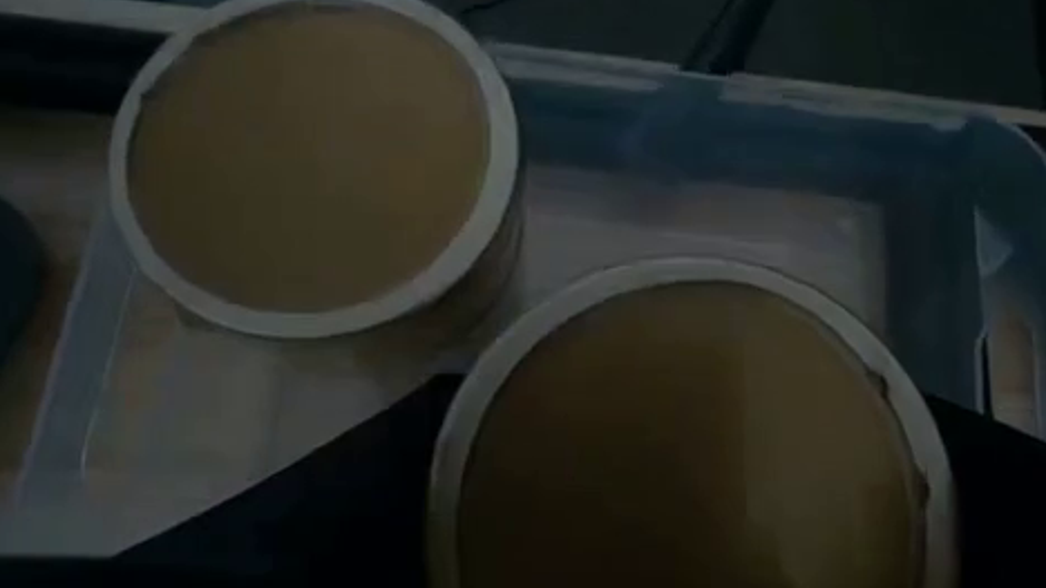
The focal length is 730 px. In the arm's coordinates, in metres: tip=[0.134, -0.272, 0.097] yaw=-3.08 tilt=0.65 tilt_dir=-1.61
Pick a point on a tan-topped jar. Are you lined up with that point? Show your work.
Tan-topped jar: pixel (685, 477)
Spot straight below the gripper: (680, 402)
Offset right in the image ≈ -0.005 m
Offset up in the image ≈ -0.012 m
Image right, in the arm's axes = (cos(yaw), sin(yaw)) = (cos(-3.08), sin(-3.08)) = (-0.998, -0.062)
Image up, in the arm's axes = (-sin(yaw), cos(yaw)) = (0.062, -0.998)
Move = offset right · image right + offset up · image up = -0.005 · (-0.998, -0.062) + (-0.012) · (0.062, -0.998) = (0.004, 0.012) m
Target = tip + move = (0.134, -0.272) + (0.004, 0.012) = (0.138, -0.260) m
Distance to move = √(0.004² + 0.012²) = 0.013 m
Lined up (within 0.02 m)? 0.013 < 0.02, so yes
